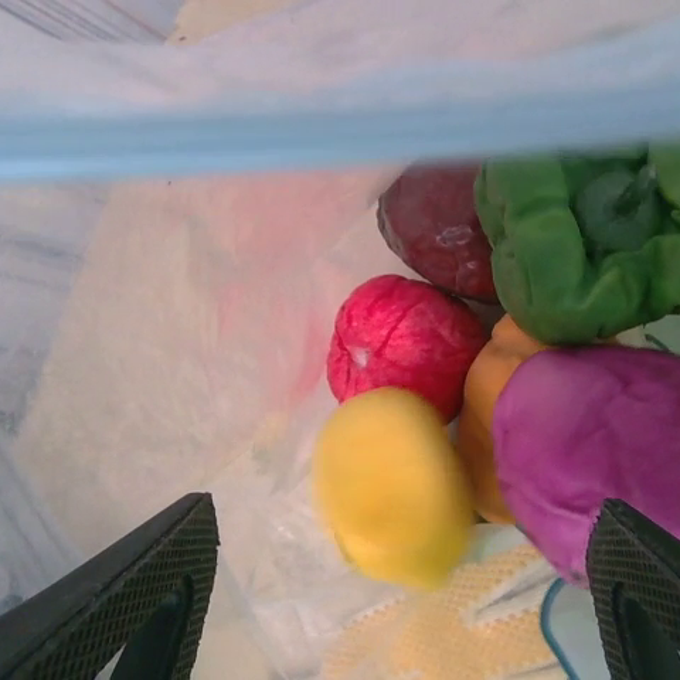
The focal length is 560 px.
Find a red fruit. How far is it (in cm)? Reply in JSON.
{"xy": [428, 223], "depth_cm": 22.2}
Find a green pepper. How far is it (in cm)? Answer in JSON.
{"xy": [608, 241], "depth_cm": 13.9}
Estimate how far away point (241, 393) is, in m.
0.36
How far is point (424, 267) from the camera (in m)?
0.23
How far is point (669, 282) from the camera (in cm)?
13.9
